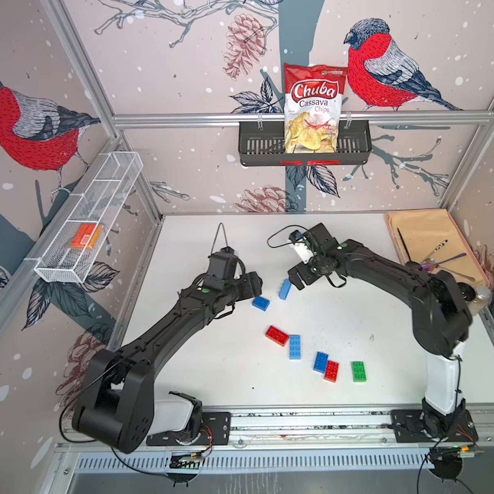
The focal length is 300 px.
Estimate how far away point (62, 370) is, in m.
0.761
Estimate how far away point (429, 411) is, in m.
0.669
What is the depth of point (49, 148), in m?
0.731
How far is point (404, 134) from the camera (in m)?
1.045
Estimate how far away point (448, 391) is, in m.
0.601
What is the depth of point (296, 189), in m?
1.215
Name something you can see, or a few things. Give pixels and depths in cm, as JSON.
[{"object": "white wire basket", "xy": [60, 258], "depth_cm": 70.2}, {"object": "chuba cassava chips bag", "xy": [314, 93], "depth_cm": 86.2}, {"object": "orange block in basket", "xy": [85, 236], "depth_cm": 72.7}, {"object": "spoon with patterned handle", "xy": [440, 245], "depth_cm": 110.6}]
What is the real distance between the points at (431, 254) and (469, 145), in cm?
40.0
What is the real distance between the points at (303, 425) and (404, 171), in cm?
93.9
